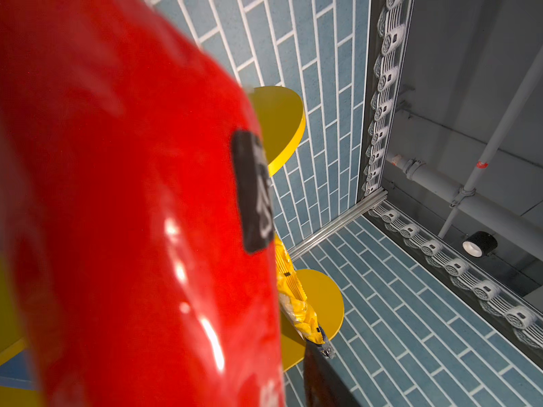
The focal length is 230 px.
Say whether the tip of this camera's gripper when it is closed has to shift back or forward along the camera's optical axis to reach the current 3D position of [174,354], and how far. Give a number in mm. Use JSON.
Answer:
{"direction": "back", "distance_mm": 33}

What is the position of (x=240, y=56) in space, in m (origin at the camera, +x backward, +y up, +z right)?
(-0.402, 0.230, -0.057)

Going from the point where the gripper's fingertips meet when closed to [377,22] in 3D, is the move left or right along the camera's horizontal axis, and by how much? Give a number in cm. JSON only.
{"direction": "right", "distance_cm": 21.7}

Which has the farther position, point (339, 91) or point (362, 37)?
point (339, 91)

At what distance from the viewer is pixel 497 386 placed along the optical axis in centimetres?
57.5

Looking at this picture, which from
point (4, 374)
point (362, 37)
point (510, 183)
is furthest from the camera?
point (510, 183)

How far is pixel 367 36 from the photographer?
51.4 cm

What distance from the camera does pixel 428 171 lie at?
7.472ft

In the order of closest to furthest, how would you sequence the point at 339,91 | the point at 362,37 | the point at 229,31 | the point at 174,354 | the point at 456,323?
the point at 174,354 → the point at 229,31 → the point at 362,37 → the point at 339,91 → the point at 456,323

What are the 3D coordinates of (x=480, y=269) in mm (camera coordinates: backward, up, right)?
(-718, -181, 593)

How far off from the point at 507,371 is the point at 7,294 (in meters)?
0.98

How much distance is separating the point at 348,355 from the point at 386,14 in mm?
780

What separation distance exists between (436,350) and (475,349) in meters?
0.09

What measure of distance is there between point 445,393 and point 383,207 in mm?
536

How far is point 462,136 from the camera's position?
8.575 feet

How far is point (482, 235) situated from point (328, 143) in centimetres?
216.4

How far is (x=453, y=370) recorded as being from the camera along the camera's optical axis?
1.991ft

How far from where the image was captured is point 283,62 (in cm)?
44.7

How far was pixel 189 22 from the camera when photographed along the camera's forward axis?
34.0 centimetres

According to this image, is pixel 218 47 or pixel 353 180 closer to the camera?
pixel 218 47

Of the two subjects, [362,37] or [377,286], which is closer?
[362,37]

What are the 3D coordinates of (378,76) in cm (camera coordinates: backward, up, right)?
(-59.4, 27.4, 24.4)

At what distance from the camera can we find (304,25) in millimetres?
432

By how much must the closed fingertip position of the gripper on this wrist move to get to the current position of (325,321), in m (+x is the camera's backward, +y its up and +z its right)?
(-0.477, -0.217, 0.143)

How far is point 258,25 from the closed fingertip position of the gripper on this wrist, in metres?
0.44

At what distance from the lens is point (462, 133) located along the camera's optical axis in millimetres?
2607
